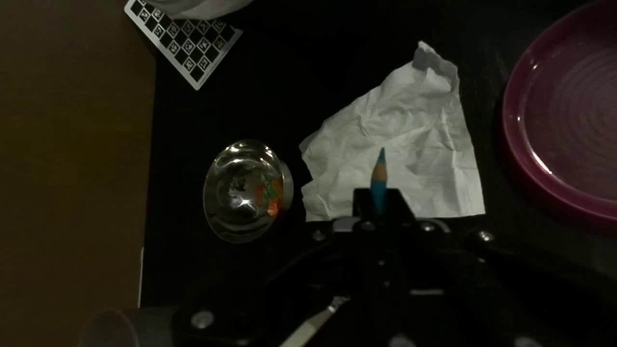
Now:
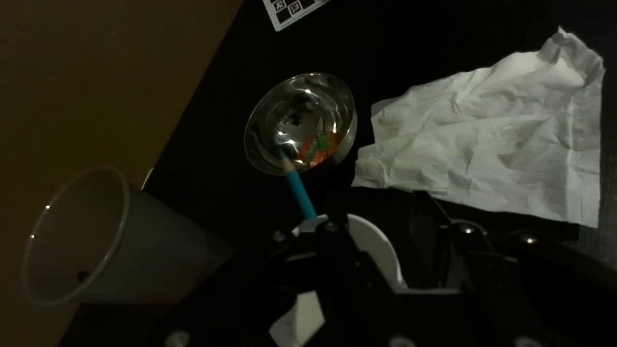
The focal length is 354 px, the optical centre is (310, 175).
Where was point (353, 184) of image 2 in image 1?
[306, 219]
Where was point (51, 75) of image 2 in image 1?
[25, 223]
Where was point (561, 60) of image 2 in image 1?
[429, 69]
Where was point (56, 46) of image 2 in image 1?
[17, 199]
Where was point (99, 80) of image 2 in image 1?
[65, 205]
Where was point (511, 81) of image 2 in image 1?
[399, 96]
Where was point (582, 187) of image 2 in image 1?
[467, 183]
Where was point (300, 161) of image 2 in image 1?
[258, 214]
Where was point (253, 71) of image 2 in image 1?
[192, 134]
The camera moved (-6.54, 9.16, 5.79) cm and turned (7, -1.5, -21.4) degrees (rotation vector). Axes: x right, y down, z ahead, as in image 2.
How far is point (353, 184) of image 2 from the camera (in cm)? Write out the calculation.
In image 1: (306, 219)
Lens distortion: small
Corrected for the turn = (306, 219) rotated by (-7, 1.5, 21.4) degrees = (291, 260)
Shift in y = 260 - 184 = 76 px
Pixels from centre = 260 - 175 = 85 px
Depth = (focal length * move down - pixels from centre * move ahead) / shift = (354 * 9.16 - 85 * 5.79) / 76 = (3242.64 - 492.15) / 76 = 2750.49 / 76 = 36.2 cm
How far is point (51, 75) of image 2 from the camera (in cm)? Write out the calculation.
In image 1: (25, 223)
Lens distortion: small
Corrected for the turn = (25, 223) rotated by (-7, 1.5, 21.4) degrees = (33, 160)
Shift in y = 160 - 75 = 85 px
Pixels from centre = 160 - 175 = -15 px
Depth = (focal length * move down - pixels from centre * move ahead) / shift = (354 * 9.16 - (-15) * 5.79) / 85 = (3242.64 - (-86.85)) / 85 = 3329.49 / 85 = 39.2 cm
